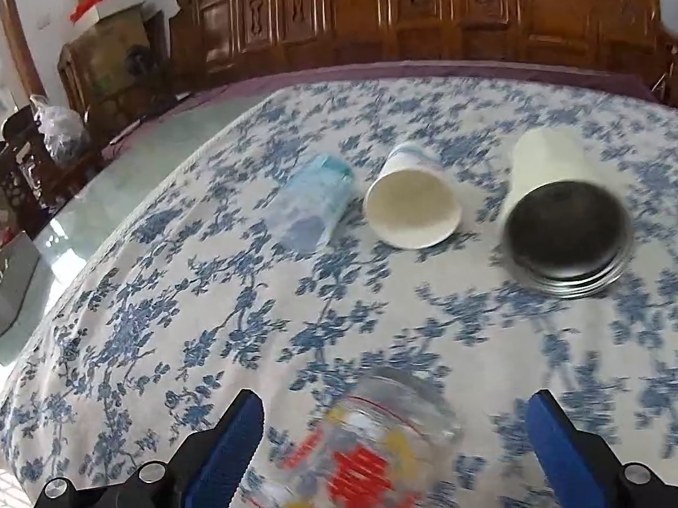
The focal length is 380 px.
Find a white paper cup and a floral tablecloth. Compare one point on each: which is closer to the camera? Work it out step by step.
White paper cup: pixel (413, 205), depth ~ 28.1 cm
Floral tablecloth: pixel (459, 336), depth ~ 24.0 cm
Compare the depths: 24.0 < 28.1
Closer to the camera: floral tablecloth
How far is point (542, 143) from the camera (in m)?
0.250
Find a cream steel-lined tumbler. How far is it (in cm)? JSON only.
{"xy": [566, 217], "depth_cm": 24.6}
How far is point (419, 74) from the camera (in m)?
0.985
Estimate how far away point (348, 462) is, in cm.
13.8
